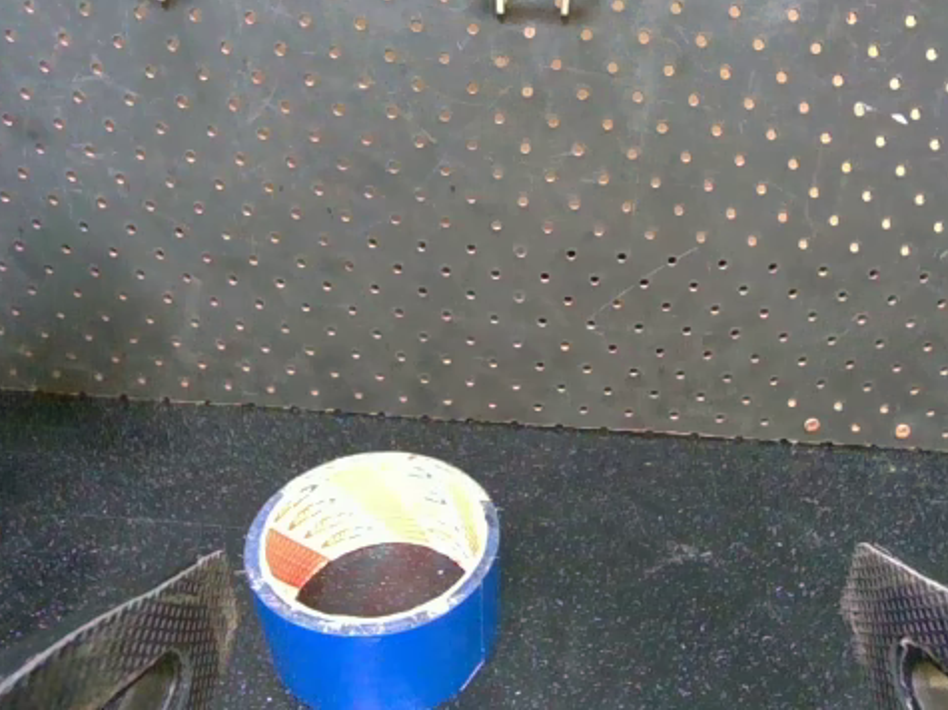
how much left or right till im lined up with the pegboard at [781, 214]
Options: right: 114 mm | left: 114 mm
right: 114 mm
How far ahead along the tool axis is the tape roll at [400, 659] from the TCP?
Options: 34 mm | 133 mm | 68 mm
68 mm
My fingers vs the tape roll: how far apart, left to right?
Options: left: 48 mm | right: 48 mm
left: 48 mm
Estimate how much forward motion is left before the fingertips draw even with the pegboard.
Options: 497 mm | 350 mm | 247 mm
247 mm
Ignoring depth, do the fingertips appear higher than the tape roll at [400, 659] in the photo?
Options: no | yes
yes
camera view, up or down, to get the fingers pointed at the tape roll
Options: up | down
down
